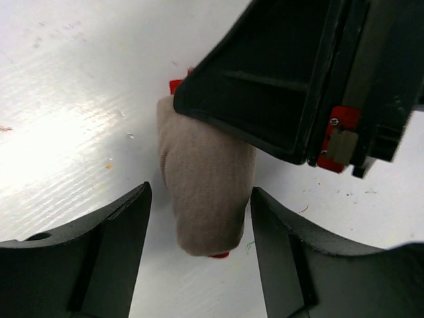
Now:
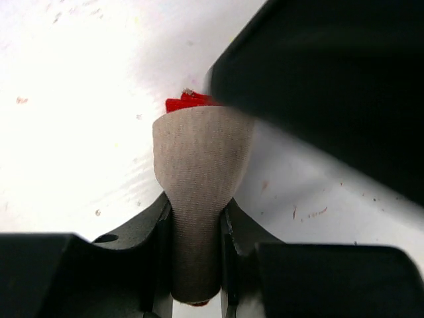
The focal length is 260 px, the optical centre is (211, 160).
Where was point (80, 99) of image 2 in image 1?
[68, 124]
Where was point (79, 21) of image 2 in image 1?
[61, 46]
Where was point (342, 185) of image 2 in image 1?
[320, 184]
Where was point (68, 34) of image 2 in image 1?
[50, 59]
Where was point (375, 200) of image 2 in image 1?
[348, 195]
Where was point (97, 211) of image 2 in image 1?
hidden
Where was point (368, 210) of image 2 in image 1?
[343, 204]
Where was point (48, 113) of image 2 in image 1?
[34, 140]
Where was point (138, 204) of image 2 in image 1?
hidden
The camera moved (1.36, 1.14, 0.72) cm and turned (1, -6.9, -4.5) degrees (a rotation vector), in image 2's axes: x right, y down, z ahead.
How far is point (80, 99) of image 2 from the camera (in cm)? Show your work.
Same point in image 1: (68, 124)
Lens distortion: small
Corrected for the turn = (68, 124) rotated by (-1, 6.9, 4.5) degrees = (110, 121)
Disparity in x = 110 - 80 = 30 px
Pixels from centre = 110 - 211 = -101 px
Depth = (focal length × move right - pixels from centre × move ahead) / disparity = (260 × 1.36 - (-101) × 0.72) / 30 = (353.6 - (-72.72)) / 30 = 426.32 / 30 = 14.2 cm
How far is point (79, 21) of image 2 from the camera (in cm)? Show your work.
Same point in image 1: (61, 46)
Lens distortion: small
Corrected for the turn = (61, 46) rotated by (-1, 6.9, 4.5) degrees = (109, 48)
Disparity in x = 109 - 79 = 30 px
Pixels from centre = 109 - 211 = -102 px
Depth = (focal length × move right - pixels from centre × move ahead) / disparity = (260 × 1.36 - (-102) × 0.72) / 30 = (353.6 - (-73.44)) / 30 = 427.04 / 30 = 14.2 cm
